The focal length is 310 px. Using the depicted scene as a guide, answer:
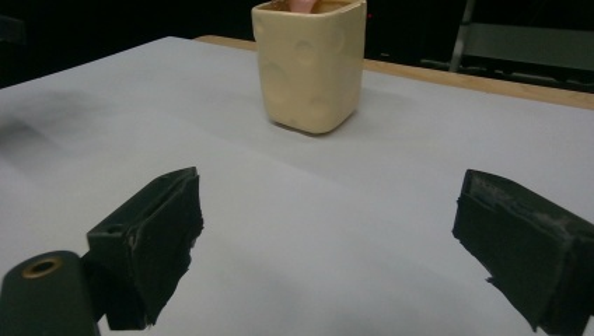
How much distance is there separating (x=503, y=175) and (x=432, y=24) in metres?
1.584

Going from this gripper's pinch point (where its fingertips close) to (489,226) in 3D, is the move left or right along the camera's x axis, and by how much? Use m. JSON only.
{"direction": "right", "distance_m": 0.041}

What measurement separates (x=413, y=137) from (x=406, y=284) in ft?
0.514

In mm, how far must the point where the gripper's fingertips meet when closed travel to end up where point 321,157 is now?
161

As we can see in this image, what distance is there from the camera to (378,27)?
182.0 centimetres

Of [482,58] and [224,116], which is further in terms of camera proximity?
[482,58]

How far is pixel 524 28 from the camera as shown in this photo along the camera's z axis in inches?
52.16

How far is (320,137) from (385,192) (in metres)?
0.092

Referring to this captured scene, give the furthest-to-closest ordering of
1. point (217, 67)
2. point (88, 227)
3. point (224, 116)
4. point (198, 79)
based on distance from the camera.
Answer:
point (217, 67)
point (198, 79)
point (224, 116)
point (88, 227)

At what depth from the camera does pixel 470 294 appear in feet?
0.541

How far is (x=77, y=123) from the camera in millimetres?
352

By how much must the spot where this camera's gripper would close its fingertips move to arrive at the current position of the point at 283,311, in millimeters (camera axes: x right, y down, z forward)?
(-16, 72, 52)

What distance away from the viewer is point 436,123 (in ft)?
1.003

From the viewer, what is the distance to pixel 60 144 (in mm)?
317

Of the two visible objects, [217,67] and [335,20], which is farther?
[217,67]

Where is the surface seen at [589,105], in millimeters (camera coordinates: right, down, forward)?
(341, -72, 354)

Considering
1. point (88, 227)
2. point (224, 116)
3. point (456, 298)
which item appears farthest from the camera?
point (224, 116)

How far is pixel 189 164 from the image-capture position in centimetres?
27.5

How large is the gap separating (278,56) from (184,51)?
360mm

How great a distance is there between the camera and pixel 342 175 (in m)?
0.250

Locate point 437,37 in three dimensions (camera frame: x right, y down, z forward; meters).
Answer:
(0.733, -0.678, 1.571)

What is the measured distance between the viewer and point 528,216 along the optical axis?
0.219ft

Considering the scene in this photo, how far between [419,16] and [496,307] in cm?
172.3

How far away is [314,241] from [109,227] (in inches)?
5.99

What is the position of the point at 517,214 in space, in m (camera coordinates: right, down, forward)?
(0.051, 0.011, 0.069)

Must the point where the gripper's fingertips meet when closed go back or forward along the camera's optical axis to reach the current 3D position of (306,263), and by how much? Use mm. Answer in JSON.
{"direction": "forward", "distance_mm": 75}

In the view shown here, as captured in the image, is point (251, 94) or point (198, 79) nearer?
point (251, 94)
